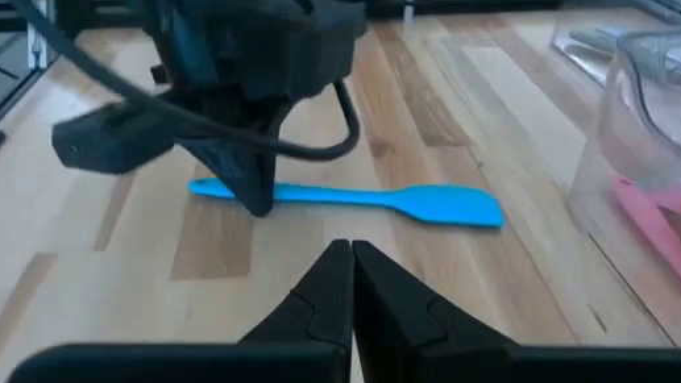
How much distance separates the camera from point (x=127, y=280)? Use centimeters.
Close to 24.0 centimeters.
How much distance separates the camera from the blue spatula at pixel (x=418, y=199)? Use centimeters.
Close to 29.3 centimeters.
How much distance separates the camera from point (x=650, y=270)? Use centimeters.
Close to 25.6 centimeters.
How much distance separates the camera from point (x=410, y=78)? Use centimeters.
Close to 43.0 centimeters.
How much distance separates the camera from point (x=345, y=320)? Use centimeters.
Close to 6.5 centimeters.
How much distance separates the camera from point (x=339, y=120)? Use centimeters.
Close to 37.0 centimeters.
